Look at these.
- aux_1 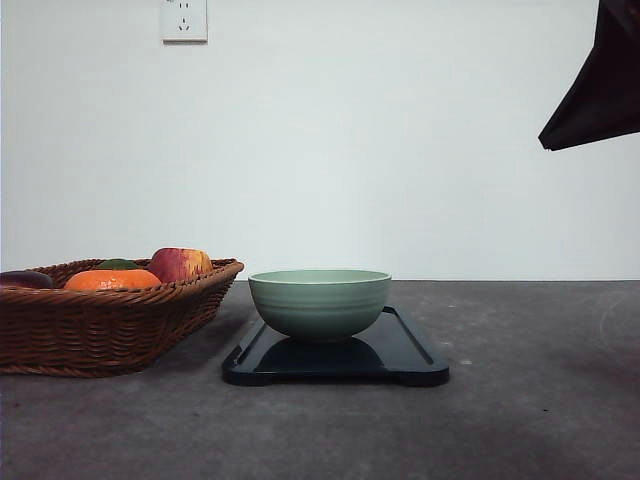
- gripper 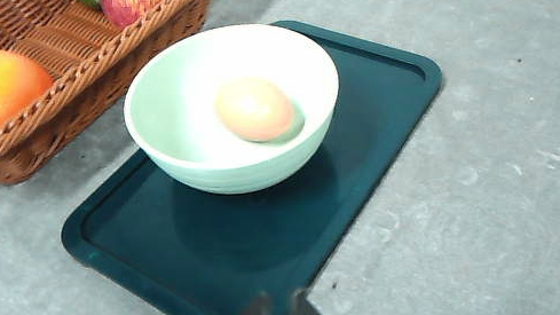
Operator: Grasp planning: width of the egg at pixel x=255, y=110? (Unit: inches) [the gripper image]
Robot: 2.2
